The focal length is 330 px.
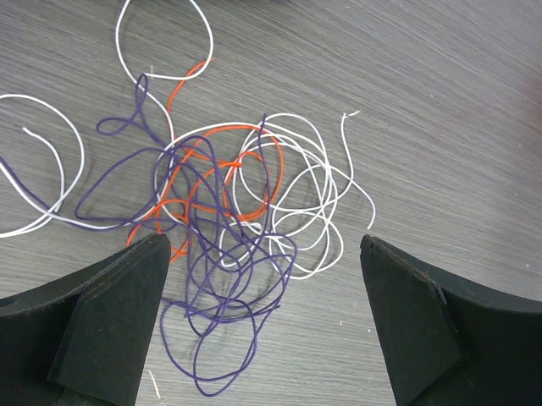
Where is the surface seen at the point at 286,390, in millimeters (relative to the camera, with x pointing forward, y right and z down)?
(290, 13, 163)

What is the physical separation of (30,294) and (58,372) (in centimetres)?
2.2

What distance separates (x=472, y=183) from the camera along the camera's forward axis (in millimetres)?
385

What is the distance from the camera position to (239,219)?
0.27m

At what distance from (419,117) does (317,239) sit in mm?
182

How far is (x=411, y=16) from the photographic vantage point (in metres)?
0.36

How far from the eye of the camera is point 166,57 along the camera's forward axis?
0.27 metres

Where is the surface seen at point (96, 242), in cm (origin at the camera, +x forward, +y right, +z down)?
(24.2, -12.8, 2.8)

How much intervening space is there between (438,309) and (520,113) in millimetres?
461

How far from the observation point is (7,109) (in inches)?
8.86

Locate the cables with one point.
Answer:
[229, 220]

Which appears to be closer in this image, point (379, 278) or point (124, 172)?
point (379, 278)

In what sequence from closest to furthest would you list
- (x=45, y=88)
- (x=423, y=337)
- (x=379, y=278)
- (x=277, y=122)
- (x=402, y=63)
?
(x=423, y=337) → (x=379, y=278) → (x=45, y=88) → (x=277, y=122) → (x=402, y=63)

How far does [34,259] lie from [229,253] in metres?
0.14

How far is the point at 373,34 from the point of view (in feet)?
1.12

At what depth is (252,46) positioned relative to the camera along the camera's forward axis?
0.29 meters

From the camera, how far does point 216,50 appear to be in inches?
11.06
